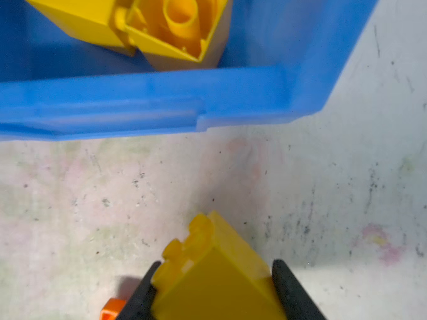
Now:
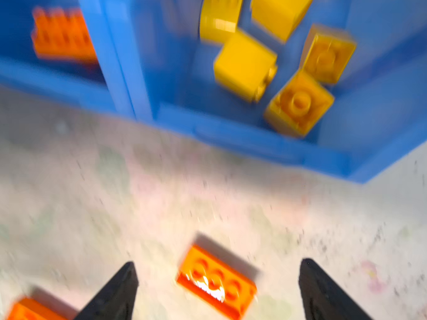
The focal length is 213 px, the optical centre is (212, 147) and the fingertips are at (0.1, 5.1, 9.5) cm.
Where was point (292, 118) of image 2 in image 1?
[173, 42]
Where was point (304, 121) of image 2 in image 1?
[198, 41]
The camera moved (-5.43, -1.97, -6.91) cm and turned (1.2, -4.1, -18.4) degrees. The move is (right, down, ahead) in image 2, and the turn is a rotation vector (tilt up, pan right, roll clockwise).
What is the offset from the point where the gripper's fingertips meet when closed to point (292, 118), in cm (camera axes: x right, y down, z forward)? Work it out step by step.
Same point in image 1: (173, 42)
Lens distortion: small
Without the rotation = (173, 42) rotated by (-1.2, 4.1, 18.4) degrees = (222, 44)
Disparity in y = 44 − 118 = -74 px
Pixels from centre = 44 − 147 = -103 px
Depth = (focal length × move down − pixels from centre × move ahead) / disparity = (213 × (-1.97) − (-103) × (-6.91)) / (-74) = (-419.61 − 711.73) / (-74) = -1131.34 / (-74) = 15.3 cm
Right of the camera ≈ 5.8 cm
Down from the camera ≈ -1.9 cm
Offset = (right, down, depth) − fingertips = (5.8, -1.9, 15.3) − (0.1, 5.1, 9.5) = (5.7, -7.0, 5.8) cm
Between the fingers? no
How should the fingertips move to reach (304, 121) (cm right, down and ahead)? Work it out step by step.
Same point in image 1: (198, 41)
Lens distortion: small
Without the rotation = (198, 41) rotated by (-1.2, 4.1, 18.4) degrees = (246, 49)
Disparity in y = 49 − 121 = -72 px
Pixels from centre = 49 − 147 = -98 px
Depth = (focal length × move down − pixels from centre × move ahead) / disparity = (213 × (-1.97) − (-98) × (-6.91)) / (-72) = (-419.61 − 677.18) / (-72) = -1096.79 / (-72) = 15.2 cm
Right of the camera ≈ 6.6 cm
Down from the camera ≈ -1.7 cm
Offset = (right, down, depth) − fingertips = (6.6, -1.7, 15.2) − (0.1, 5.1, 9.5) = (6.5, -6.8, 5.7) cm
Between the fingers? no
